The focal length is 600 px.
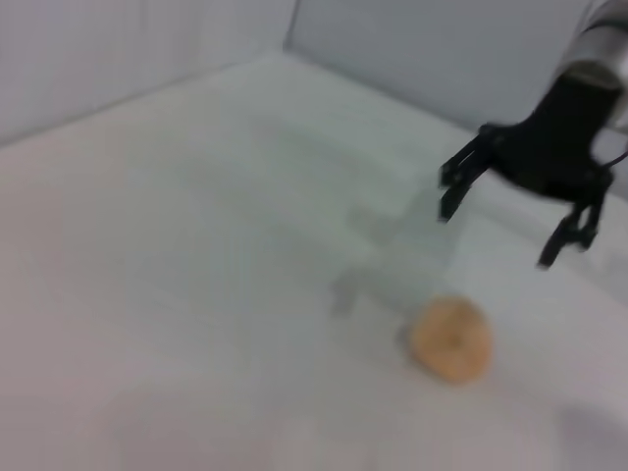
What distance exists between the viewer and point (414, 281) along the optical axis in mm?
538

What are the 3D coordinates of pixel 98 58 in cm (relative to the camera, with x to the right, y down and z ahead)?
(-19.4, -16.7, 56.0)

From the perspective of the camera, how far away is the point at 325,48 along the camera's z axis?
36.96 inches

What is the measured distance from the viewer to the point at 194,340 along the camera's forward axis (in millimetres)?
397

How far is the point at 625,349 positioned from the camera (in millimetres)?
564

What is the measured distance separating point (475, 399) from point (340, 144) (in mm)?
376

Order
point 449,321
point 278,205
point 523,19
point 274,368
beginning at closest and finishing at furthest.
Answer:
point 274,368 < point 449,321 < point 278,205 < point 523,19

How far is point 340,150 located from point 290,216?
184mm

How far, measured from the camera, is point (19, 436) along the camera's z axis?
1.009 ft

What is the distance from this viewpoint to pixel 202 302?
427 mm

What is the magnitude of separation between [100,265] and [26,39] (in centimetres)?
19.3

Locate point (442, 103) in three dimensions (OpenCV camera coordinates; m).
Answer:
(0.205, -0.205, 0.915)

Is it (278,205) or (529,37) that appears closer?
(278,205)

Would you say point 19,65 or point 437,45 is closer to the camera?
point 19,65

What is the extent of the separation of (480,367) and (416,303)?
77 mm

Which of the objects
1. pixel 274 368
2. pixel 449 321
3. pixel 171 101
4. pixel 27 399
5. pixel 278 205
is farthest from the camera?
pixel 171 101

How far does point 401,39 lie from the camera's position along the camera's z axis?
35.15 inches

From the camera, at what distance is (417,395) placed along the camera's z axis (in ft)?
1.391

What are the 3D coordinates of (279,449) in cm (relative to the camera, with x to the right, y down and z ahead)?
(-1.7, 12.4, 35.2)

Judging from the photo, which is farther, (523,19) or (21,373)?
(523,19)

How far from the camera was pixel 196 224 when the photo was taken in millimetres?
501

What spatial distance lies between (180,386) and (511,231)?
1.507 ft

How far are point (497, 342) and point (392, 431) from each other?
161mm
